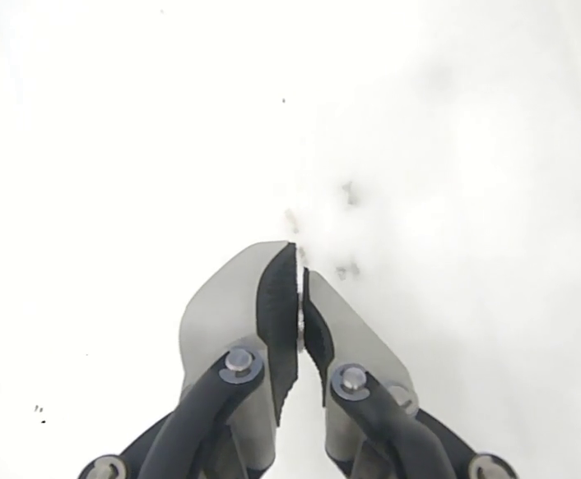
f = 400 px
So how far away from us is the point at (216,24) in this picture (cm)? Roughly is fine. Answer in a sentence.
The distance between the lens and the point at (216,24) is 16 cm.
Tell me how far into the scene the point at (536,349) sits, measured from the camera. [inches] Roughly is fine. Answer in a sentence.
The depth of the point at (536,349) is 5 in.
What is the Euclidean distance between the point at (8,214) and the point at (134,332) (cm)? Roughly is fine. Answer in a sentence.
The estimated distance from the point at (134,332) to the point at (8,214) is 9 cm.
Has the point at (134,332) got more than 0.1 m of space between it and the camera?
yes
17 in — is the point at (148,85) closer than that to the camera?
yes
